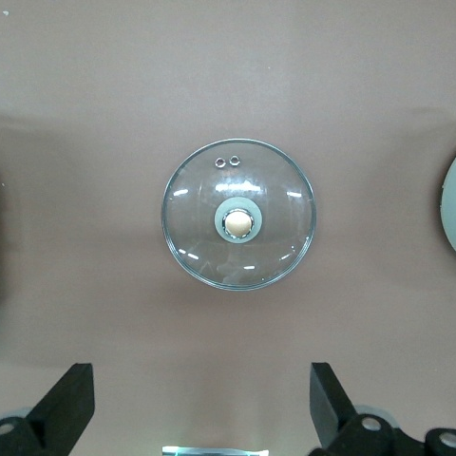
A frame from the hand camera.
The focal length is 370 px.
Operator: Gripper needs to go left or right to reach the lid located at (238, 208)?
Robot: The lid located at (238, 208) is positioned to the gripper's right.
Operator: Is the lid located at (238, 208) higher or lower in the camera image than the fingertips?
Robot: The lid located at (238, 208) is higher in the camera image.
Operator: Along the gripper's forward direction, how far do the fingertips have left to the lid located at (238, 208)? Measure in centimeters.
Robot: Along the tool axis, the lid located at (238, 208) sits beyond the tool tip by 37.8 cm.
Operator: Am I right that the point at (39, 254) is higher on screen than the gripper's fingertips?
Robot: Yes.
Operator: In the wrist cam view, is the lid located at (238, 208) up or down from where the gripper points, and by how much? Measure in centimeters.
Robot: The up/down offset of the lid located at (238, 208) from the tool axis, in the end effector's frame, is 6.4 cm up.
